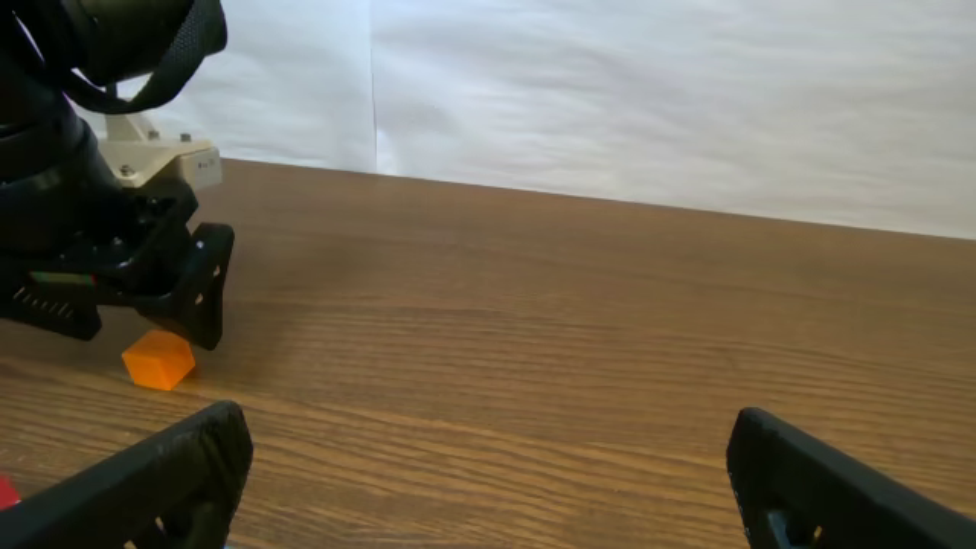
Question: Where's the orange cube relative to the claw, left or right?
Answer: Left.

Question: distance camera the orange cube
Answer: It's about 30.9 cm away.

